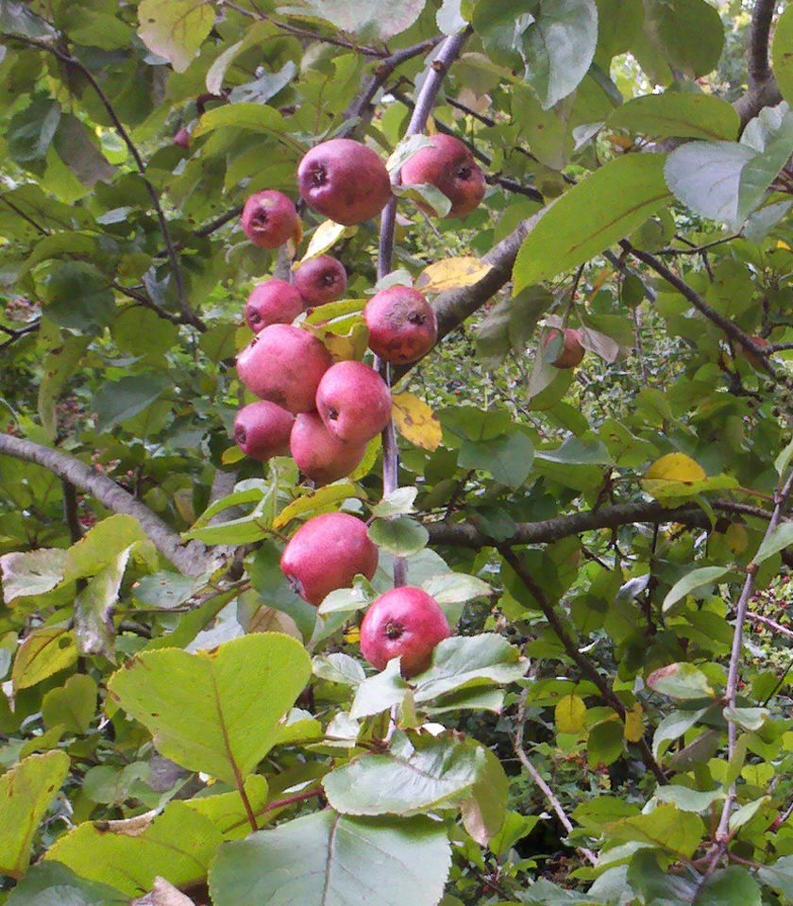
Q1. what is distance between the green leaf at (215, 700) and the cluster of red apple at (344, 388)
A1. 0.159 m.

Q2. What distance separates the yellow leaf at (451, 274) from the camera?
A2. 0.646 m.

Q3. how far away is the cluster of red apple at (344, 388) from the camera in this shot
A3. 0.577 m.

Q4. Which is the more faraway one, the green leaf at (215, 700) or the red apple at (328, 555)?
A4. The red apple.

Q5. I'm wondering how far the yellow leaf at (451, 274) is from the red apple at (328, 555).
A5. 0.156 m.

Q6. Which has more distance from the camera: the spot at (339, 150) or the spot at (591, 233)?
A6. The spot at (339, 150).

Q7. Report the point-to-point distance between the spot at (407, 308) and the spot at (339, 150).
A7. 0.112 m.

